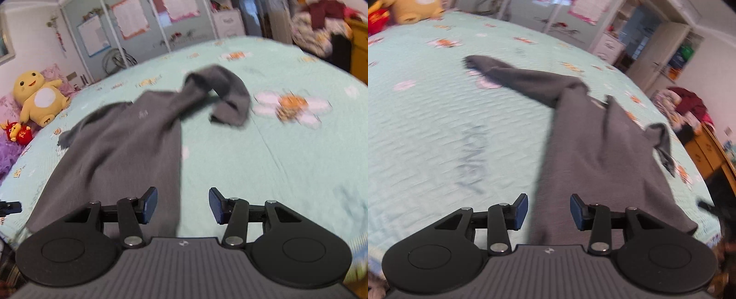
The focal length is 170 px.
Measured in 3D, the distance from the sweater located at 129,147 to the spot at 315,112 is 381 mm.
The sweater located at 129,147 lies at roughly 332 mm from the camera.
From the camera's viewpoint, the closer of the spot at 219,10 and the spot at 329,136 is the spot at 329,136.
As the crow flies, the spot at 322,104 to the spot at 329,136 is 108 mm.
